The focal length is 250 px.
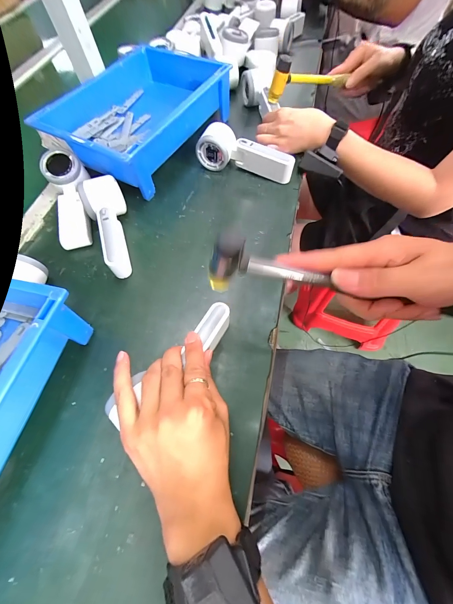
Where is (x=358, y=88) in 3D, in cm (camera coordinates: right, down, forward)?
(26.2, -42.6, 50.8)

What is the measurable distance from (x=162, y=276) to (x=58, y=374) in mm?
177

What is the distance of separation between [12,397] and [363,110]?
1.368 metres

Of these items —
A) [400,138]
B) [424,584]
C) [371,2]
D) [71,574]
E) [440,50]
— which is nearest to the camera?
[71,574]

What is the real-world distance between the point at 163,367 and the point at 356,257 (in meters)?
0.193

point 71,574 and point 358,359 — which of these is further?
point 358,359

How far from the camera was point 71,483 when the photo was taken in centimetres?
26.1

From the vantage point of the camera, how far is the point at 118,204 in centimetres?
40.9

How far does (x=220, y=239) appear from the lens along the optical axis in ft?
1.247

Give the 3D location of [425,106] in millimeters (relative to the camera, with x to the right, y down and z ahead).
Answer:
(303, -298, 388)

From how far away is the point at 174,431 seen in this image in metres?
0.191

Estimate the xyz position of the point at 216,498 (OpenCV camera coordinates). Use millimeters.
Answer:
(-8, 158, 204)

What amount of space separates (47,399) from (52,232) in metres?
0.261

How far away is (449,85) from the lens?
14.23 inches

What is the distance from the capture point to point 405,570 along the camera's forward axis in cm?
30.3

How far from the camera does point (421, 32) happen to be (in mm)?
784

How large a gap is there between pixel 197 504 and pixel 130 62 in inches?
30.19

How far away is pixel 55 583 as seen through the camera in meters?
0.226

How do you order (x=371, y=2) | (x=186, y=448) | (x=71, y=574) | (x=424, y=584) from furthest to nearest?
(x=371, y=2) > (x=424, y=584) > (x=71, y=574) > (x=186, y=448)

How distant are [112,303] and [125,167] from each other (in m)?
0.206

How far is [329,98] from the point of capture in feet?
3.033

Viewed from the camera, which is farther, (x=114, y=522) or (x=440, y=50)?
(x=440, y=50)

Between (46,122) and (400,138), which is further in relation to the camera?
(400,138)
